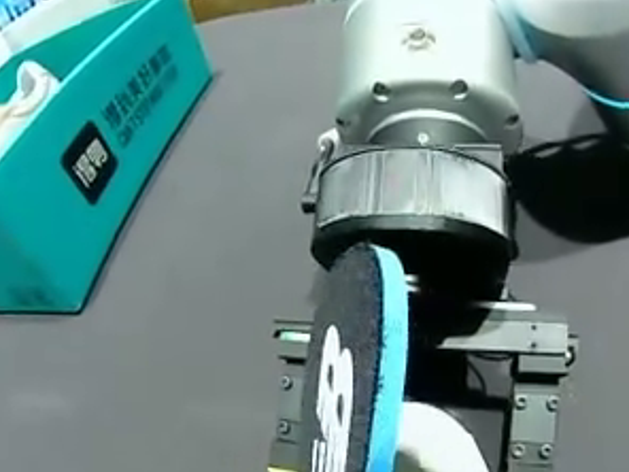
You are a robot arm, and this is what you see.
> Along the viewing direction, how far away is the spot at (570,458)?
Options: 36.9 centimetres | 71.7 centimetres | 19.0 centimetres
19.0 centimetres
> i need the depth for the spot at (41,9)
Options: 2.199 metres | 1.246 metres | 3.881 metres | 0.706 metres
3.881 metres
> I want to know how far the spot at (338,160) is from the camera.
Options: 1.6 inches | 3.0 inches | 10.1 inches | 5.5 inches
5.5 inches
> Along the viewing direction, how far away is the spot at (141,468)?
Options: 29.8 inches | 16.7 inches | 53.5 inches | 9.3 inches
9.3 inches
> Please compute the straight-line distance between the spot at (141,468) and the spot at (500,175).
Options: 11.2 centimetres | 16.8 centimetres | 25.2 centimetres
25.2 centimetres
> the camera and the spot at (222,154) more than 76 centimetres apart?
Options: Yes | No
No
